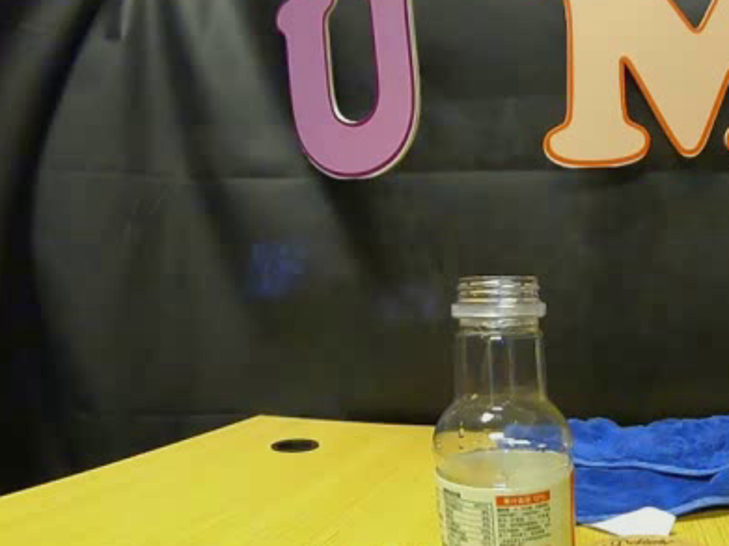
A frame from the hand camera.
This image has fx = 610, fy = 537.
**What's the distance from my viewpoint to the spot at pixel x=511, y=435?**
~8.9 inches

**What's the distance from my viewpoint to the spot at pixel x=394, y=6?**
~29.2 inches

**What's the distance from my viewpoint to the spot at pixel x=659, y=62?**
~23.5 inches

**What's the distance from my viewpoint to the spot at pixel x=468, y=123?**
~27.6 inches

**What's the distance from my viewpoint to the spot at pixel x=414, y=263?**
~29.5 inches

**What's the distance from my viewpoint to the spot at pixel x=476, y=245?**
~28.0 inches

